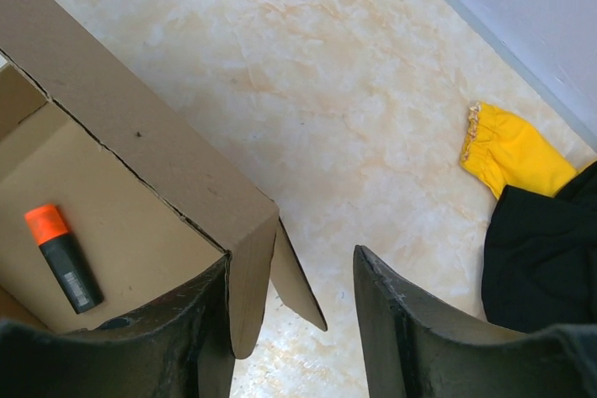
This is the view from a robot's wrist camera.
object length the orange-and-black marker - 10 centimeters.
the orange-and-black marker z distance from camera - 33 centimeters.
